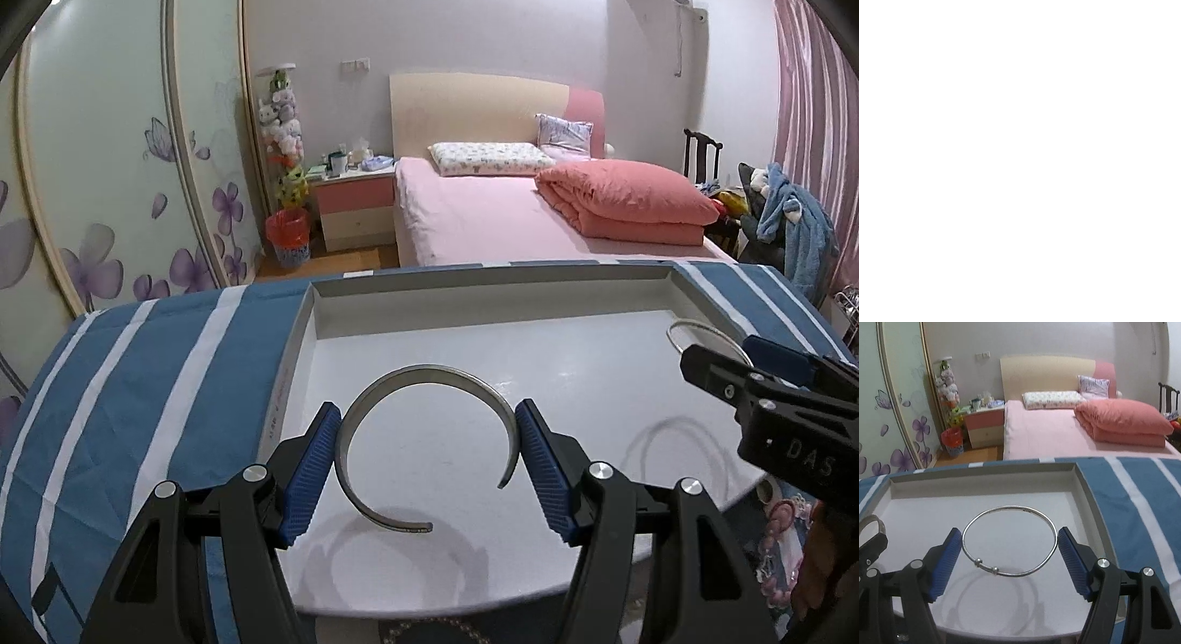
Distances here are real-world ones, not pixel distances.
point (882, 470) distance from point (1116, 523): 140.4 centimeters
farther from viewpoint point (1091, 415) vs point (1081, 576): point (1091, 415)
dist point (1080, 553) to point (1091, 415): 114.5 centimeters
